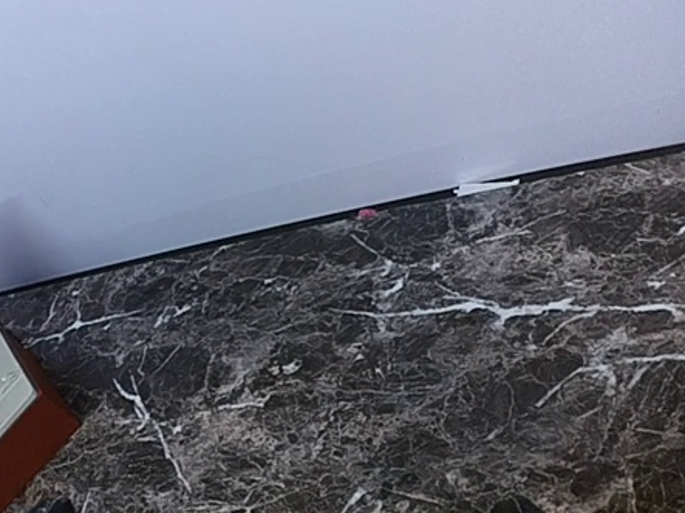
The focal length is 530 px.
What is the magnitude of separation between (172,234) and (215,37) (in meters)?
0.26

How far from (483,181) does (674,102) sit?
0.693 ft

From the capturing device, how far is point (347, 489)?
0.33 metres

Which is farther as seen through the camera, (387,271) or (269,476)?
(387,271)

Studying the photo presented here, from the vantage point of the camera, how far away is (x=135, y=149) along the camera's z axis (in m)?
0.53

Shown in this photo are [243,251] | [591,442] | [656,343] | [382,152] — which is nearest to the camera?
[591,442]

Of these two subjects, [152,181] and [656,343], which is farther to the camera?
[152,181]

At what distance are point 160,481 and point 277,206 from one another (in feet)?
1.01

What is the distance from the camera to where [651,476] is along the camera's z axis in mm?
258

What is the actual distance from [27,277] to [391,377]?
0.61 m

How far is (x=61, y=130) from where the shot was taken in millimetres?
514

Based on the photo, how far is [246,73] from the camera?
1.499 feet

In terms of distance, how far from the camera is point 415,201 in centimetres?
51.7

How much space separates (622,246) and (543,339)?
0.349 feet

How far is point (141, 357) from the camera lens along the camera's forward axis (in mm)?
486

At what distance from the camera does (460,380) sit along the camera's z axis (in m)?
0.36

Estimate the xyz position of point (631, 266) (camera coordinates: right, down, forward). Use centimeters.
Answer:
(22.1, 0.7, 36.4)

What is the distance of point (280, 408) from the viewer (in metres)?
0.39

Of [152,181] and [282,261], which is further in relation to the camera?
[152,181]

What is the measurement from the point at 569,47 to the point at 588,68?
0.03 metres

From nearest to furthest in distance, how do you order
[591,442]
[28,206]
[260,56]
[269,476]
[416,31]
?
[591,442] < [269,476] < [416,31] < [260,56] < [28,206]

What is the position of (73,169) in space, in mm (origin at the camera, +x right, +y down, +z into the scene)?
(-309, -103, 552)

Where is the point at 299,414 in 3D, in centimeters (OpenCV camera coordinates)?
(-3.1, 11.7, 38.1)
